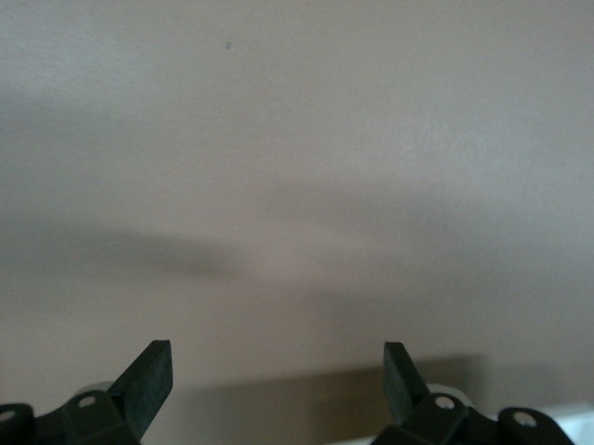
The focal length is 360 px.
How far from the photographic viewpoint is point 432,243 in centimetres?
28.3

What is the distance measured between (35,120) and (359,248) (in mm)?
237

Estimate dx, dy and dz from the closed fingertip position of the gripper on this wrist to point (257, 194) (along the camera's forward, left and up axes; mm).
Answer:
(93, 20, 85)

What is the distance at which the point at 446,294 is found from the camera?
0.30 metres

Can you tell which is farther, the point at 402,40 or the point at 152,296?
the point at 152,296

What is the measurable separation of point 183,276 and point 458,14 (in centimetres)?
26.8

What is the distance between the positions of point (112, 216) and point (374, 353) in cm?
23.0

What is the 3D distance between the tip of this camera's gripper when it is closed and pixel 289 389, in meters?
0.15

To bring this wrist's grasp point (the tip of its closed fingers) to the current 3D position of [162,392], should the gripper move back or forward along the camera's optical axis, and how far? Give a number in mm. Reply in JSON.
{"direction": "back", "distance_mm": 21}

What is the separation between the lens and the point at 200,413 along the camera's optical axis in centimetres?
29.5

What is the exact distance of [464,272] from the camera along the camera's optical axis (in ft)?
0.96

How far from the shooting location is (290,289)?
278mm

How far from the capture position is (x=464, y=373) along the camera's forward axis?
31.8 cm

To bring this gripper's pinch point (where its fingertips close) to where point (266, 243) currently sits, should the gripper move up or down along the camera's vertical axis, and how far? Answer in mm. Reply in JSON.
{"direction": "up", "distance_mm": 50}

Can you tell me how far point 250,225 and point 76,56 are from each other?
0.15m

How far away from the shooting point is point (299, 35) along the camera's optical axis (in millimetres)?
235

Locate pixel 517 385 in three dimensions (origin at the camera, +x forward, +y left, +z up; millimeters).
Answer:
(330, -201, -147)

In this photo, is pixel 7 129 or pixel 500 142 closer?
pixel 7 129

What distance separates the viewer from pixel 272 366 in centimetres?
29.3

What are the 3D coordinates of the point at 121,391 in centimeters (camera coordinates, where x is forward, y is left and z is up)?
(11.5, 5.8, -5.3)

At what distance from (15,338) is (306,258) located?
0.22m

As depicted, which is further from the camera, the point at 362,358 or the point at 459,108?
the point at 362,358

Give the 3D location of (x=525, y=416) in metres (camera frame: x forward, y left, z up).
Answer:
(0.096, -0.061, -0.051)

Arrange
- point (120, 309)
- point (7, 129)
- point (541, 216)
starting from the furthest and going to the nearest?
1. point (541, 216)
2. point (120, 309)
3. point (7, 129)

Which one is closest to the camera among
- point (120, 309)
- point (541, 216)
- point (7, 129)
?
point (7, 129)

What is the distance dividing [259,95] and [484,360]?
0.29 meters

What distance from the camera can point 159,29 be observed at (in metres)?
0.22
